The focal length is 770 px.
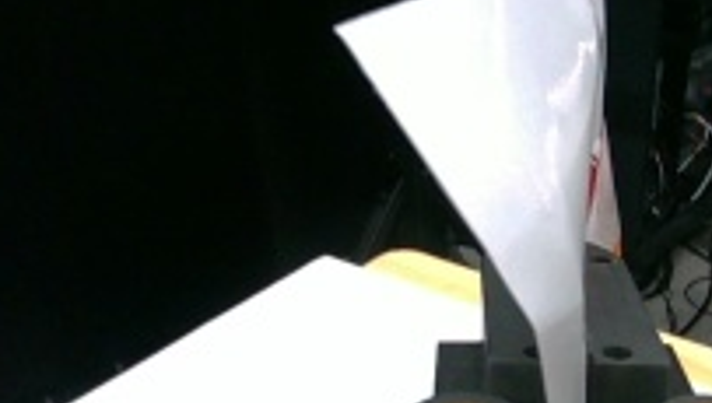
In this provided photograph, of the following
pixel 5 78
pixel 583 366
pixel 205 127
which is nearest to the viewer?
pixel 583 366

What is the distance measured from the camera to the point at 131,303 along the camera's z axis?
1.094 meters

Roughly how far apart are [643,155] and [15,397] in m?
1.157

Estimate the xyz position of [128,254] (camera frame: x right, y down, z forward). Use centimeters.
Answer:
(-30.0, 7.4, 108.4)

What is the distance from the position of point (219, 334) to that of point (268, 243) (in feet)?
2.581

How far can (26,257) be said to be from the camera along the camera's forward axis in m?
0.979

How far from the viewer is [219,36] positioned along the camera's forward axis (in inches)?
45.92

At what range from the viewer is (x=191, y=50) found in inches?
44.50

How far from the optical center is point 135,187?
42.57 inches

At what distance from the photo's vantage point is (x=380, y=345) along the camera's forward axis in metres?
0.472

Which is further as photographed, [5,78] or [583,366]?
[5,78]

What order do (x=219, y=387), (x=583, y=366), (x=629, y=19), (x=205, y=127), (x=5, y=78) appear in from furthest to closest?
(x=629, y=19) → (x=205, y=127) → (x=5, y=78) → (x=219, y=387) → (x=583, y=366)

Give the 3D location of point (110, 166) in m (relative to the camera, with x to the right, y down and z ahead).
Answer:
(-0.309, -0.042, 1.051)

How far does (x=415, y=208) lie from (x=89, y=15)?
0.697 meters

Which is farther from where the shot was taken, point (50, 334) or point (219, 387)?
point (50, 334)

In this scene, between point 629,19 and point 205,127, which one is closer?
point 205,127

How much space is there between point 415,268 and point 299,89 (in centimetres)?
77.2

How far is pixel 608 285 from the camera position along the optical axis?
95 mm

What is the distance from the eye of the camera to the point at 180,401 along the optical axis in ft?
1.477

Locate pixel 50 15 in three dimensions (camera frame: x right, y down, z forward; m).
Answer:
(-0.345, -0.211, 0.969)

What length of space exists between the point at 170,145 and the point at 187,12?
183mm

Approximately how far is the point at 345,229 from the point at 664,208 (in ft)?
2.517

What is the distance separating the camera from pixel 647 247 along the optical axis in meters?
1.552
